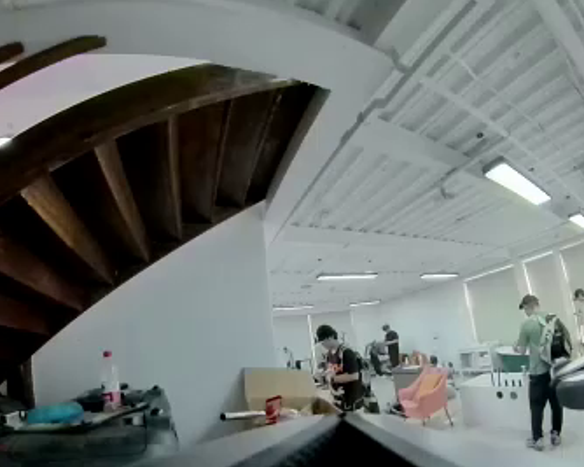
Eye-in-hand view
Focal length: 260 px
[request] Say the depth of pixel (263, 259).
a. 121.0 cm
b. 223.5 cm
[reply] b.
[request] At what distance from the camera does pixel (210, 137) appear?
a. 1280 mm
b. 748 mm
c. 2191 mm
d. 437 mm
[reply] a.
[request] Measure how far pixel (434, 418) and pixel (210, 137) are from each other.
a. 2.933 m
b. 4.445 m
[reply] b.
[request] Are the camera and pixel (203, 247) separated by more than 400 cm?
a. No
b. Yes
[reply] a.
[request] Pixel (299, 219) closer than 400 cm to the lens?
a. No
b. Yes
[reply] b.
